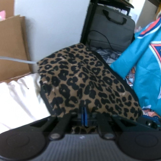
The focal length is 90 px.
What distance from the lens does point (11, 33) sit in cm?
19.6

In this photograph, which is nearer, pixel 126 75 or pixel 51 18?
pixel 51 18

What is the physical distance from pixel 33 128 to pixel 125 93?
0.219 meters

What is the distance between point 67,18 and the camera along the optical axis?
0.919 ft

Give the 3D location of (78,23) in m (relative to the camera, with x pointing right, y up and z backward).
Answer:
(-0.007, 0.225, -0.315)

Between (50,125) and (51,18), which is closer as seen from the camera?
(50,125)

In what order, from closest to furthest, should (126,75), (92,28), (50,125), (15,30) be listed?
(50,125)
(15,30)
(126,75)
(92,28)

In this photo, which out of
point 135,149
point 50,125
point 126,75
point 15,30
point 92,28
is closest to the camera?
point 135,149

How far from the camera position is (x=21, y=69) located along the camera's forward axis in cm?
30.1

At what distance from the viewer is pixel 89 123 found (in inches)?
3.71

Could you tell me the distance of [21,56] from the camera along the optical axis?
0.900 feet

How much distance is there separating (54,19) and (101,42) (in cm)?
40.4

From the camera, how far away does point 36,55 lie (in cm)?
31.0

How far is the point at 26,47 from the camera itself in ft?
0.854

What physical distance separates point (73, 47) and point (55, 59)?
0.084 meters

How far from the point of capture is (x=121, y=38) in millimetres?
574

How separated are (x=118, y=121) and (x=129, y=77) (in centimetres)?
27.3

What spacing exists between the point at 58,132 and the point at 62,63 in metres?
0.196

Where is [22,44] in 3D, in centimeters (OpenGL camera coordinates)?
(-18.9, 12.2, -24.4)

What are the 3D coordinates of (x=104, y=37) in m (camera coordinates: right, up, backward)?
(0.166, 0.298, -0.571)

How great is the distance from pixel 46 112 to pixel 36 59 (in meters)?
0.212

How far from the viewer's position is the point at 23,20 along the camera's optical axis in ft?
0.628
